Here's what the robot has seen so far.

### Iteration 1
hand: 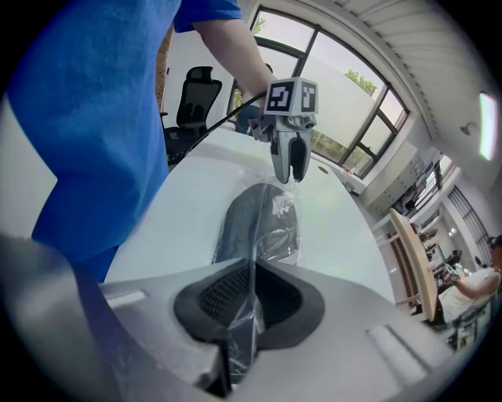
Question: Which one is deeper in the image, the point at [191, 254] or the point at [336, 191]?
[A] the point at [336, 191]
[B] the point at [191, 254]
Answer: A


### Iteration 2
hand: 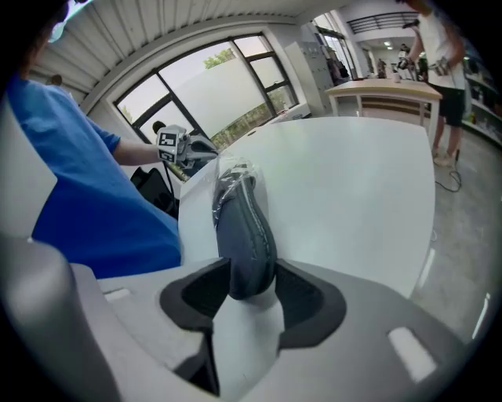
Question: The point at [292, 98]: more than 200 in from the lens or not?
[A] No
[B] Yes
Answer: A

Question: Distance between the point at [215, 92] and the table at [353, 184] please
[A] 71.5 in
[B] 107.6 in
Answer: B

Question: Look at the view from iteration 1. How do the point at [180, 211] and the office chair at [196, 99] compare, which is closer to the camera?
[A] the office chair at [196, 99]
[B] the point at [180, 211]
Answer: B

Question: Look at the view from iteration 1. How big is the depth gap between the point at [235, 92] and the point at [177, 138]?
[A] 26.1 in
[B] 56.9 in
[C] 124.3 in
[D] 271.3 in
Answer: A

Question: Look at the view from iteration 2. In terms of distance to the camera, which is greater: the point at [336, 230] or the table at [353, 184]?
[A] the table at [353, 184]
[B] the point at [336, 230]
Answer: A

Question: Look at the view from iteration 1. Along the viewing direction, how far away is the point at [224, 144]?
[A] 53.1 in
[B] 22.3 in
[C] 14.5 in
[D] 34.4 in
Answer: C

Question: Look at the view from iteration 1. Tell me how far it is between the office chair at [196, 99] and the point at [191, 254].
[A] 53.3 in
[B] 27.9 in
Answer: A

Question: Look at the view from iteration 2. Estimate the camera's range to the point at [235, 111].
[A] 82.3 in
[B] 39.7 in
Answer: A

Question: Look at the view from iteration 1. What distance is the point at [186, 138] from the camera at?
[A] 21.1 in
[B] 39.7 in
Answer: B

